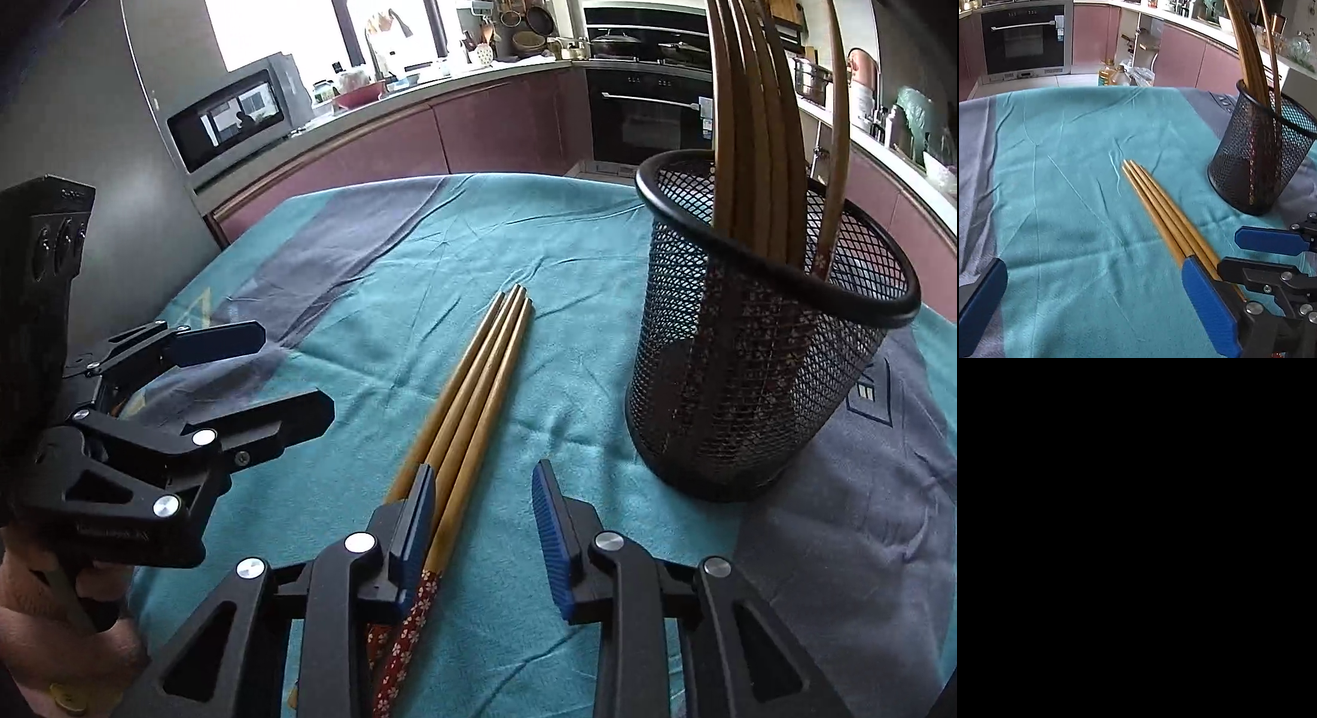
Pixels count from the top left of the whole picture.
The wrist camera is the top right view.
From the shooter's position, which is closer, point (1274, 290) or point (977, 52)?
point (1274, 290)

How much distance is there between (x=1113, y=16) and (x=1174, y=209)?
2255mm

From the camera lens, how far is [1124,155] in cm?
23.6

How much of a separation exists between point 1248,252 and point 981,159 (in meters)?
0.252

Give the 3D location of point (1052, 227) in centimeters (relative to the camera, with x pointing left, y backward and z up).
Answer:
(6.0, -16.2, -3.4)

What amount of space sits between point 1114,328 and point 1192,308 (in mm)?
53

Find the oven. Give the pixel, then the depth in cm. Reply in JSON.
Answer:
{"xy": [1024, 37], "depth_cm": 176.5}

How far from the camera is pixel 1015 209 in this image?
0.538ft

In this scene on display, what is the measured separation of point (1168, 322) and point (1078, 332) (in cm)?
5.6

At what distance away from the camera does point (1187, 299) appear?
144 mm

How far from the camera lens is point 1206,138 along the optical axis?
287mm

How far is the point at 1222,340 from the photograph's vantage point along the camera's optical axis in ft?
0.225

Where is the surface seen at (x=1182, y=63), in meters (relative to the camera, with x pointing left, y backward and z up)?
(-0.242, -1.107, 0.572)

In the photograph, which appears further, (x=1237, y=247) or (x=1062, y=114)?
(x=1062, y=114)

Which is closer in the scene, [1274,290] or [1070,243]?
[1274,290]

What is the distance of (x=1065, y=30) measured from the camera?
1876 mm

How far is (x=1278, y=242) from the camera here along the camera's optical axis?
0.506 feet

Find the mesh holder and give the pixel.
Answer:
(1261, 159)

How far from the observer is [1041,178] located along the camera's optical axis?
0.633ft
